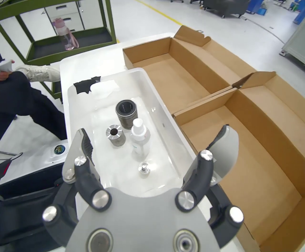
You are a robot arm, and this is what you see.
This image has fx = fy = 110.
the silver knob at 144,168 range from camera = 250 millimetres
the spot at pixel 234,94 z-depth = 316 millimetres
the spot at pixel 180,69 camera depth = 440 millimetres
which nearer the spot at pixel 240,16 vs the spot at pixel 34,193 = The spot at pixel 34,193
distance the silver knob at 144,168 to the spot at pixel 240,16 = 4213 millimetres
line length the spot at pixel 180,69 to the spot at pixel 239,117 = 264 millimetres
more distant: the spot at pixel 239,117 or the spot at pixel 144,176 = The spot at pixel 239,117
